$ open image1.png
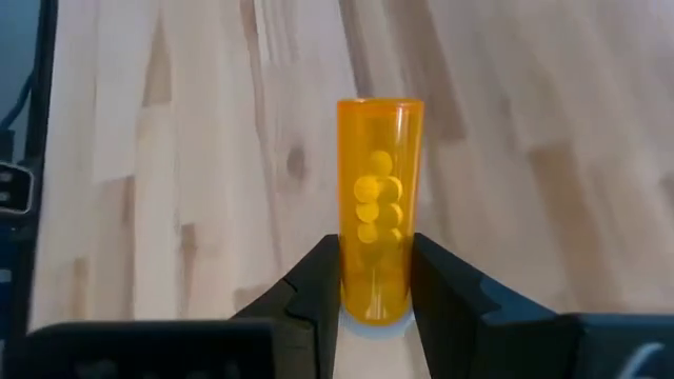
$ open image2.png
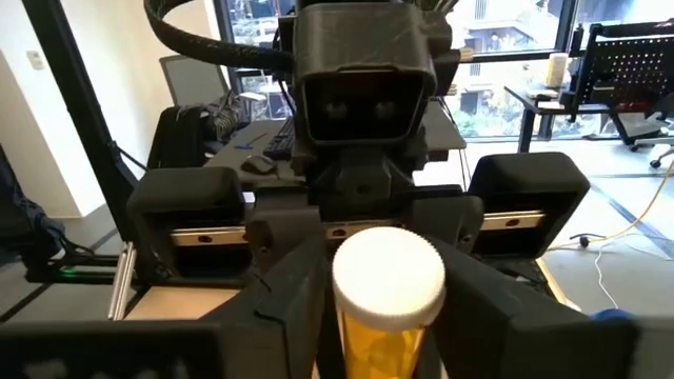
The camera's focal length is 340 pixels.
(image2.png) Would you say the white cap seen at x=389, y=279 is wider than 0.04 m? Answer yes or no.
No.
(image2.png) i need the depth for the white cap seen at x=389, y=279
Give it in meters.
0.076 m.
